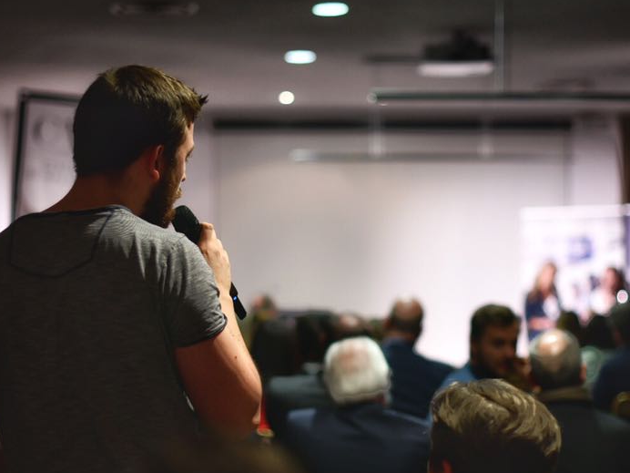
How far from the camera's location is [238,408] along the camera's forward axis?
5.05ft

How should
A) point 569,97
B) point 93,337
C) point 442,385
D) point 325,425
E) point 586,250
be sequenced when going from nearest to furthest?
1. point 93,337
2. point 325,425
3. point 442,385
4. point 569,97
5. point 586,250

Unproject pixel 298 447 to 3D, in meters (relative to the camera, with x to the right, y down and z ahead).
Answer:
(-0.05, 0.62, 3.31)

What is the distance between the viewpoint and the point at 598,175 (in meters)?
13.6

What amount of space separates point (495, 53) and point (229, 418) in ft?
25.8

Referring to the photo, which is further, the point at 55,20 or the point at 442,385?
the point at 55,20

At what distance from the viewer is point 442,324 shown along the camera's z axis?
44.5 feet

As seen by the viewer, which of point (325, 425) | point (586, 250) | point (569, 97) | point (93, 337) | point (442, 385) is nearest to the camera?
point (93, 337)

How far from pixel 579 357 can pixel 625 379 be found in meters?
2.03

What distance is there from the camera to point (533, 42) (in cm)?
877

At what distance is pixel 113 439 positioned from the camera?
1.52m

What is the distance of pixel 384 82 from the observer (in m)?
10.8

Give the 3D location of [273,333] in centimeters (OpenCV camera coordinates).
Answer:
(-20, 47, 555)

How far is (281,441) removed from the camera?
3646 millimetres

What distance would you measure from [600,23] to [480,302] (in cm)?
601

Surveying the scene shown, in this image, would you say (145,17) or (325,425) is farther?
(145,17)

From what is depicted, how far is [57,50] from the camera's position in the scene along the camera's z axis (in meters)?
9.03

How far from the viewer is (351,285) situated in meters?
13.5

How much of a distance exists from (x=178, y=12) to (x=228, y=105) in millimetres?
4986

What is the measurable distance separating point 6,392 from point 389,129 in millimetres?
12018

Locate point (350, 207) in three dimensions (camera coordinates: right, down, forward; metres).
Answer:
(0.43, -0.35, 13.49)

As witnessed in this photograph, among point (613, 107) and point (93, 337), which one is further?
point (613, 107)

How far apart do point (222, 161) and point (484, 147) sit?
312 cm
